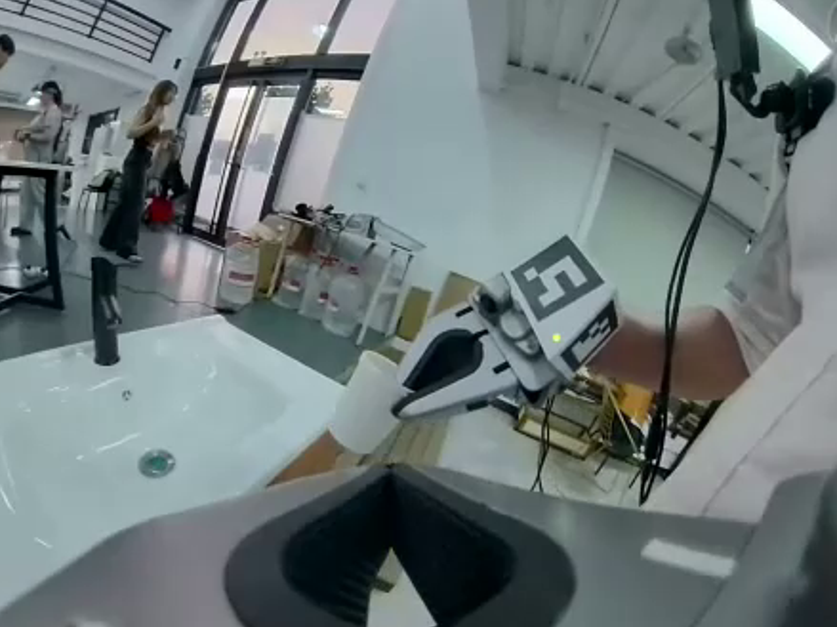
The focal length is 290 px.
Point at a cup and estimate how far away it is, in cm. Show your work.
Location: (365, 403)
Opposite edges: (344, 393), (398, 422)
Size in the image = √((398 − 344)² + (422 − 393)²) = 61 px
True size ≈ 5.3 cm
Depth = focal length × true size / size in the image = 290 × 5.3 / 61 = 25.2 cm
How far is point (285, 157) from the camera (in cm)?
300.6
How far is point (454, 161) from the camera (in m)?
2.205
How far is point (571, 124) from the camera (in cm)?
186.2
